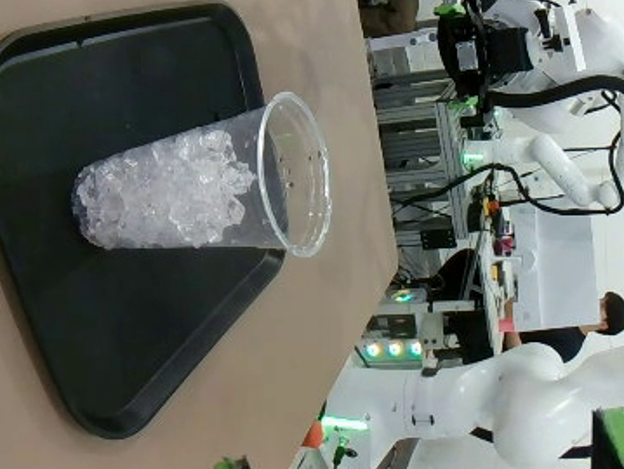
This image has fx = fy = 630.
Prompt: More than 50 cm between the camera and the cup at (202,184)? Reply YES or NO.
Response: NO

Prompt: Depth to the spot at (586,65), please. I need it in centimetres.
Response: 70.9

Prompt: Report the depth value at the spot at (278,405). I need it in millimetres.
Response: 627

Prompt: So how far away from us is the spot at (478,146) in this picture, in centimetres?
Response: 265.0

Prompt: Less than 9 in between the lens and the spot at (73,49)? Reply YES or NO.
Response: NO

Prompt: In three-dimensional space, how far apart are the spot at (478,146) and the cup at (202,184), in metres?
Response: 2.473

